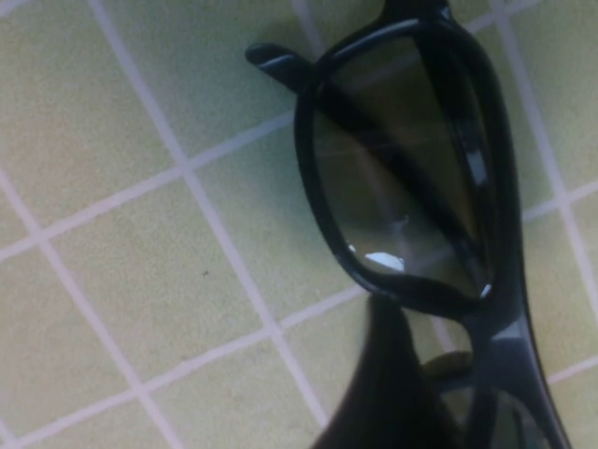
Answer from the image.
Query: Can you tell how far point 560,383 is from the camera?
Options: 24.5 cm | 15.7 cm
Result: 15.7 cm
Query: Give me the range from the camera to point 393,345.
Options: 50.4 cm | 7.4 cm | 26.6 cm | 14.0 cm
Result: 7.4 cm
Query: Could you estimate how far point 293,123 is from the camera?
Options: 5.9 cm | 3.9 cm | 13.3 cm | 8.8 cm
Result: 13.3 cm
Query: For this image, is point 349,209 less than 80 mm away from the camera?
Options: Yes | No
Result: No
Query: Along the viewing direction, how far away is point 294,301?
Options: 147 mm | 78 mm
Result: 147 mm
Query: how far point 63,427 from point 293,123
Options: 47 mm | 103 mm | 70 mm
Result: 103 mm
